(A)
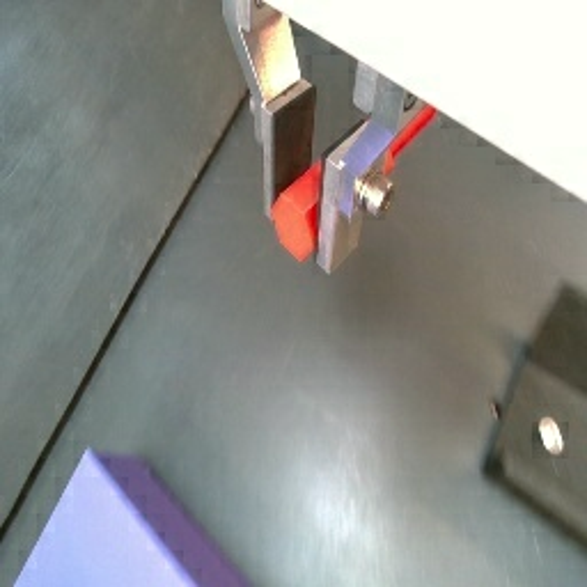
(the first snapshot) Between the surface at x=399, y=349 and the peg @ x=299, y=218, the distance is 5.1 in.
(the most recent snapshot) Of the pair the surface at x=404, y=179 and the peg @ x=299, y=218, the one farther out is the surface at x=404, y=179.
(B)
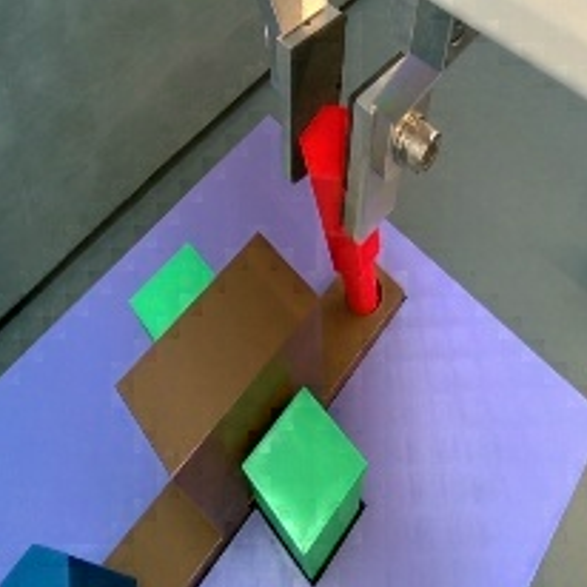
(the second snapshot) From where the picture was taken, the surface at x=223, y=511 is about 6.7 in away.
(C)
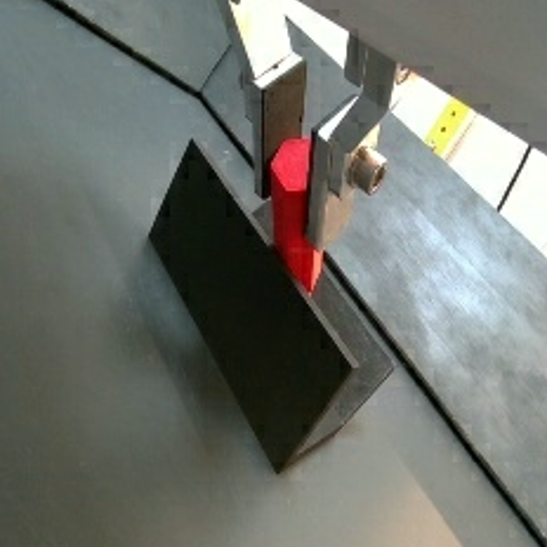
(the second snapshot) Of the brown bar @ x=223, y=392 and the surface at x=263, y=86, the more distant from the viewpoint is the surface at x=263, y=86.
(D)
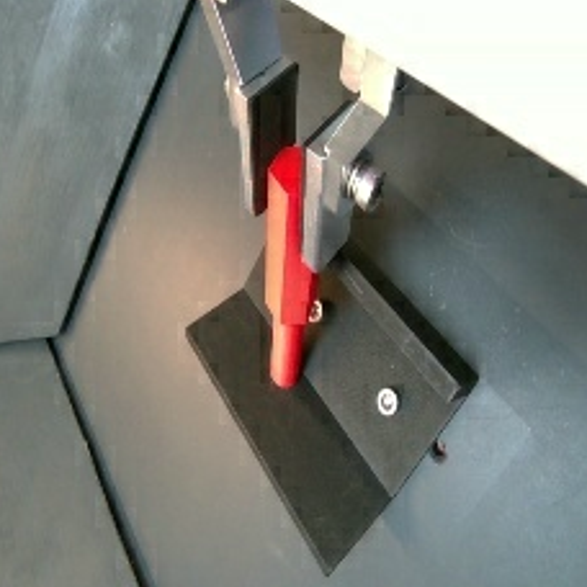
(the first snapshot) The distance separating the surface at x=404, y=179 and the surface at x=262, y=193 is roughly 4.5 in.
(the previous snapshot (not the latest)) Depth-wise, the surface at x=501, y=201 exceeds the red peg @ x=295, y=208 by 13.0 in.
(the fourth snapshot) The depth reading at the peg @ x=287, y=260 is 6.2 in.
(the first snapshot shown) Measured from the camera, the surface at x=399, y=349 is 9.4 in away.
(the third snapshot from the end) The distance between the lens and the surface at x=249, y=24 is 14.6 in.
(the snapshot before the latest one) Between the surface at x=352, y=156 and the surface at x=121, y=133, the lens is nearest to the surface at x=352, y=156.
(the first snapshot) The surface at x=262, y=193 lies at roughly 12.0 in from the camera.
